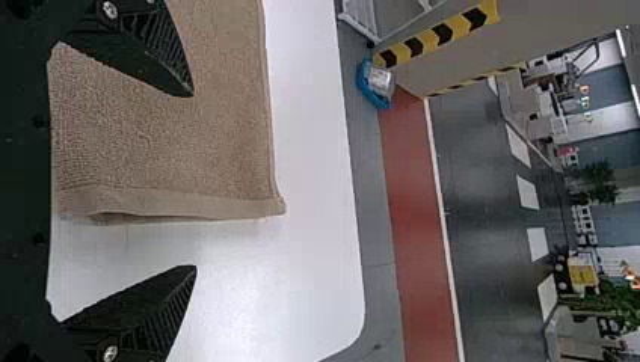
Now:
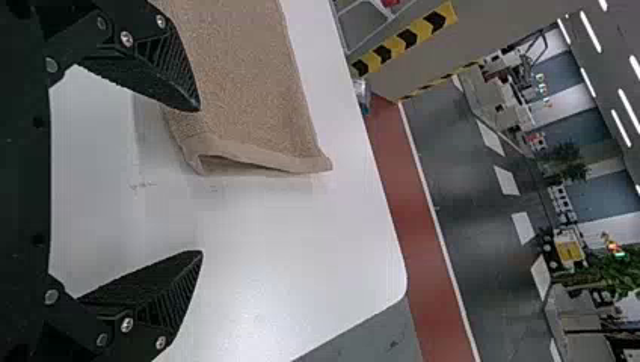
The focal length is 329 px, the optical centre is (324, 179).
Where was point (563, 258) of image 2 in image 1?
[574, 281]
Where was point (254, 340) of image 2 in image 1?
out of view
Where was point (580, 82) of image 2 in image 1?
[628, 99]
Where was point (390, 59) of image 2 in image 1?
[421, 54]
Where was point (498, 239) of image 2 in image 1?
[508, 251]
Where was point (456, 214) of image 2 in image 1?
[467, 221]
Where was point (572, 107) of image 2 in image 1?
[614, 126]
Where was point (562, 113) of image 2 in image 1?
[601, 131]
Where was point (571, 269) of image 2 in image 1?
[581, 293]
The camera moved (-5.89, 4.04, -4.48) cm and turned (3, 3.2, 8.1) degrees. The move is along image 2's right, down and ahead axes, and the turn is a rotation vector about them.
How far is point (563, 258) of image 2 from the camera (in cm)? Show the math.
In image 1: (574, 281)
Lens distortion: small
Without the rotation = (574, 281) rotated by (-3, -3.2, -8.1) degrees = (562, 261)
Disparity in y = 261 − 258 = 3 px, too small to triangulate
Depth by eye ≈ 683.7 cm
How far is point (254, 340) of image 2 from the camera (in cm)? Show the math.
In image 1: out of view, so can't triangulate
Depth by eye ≈ 23.6 cm
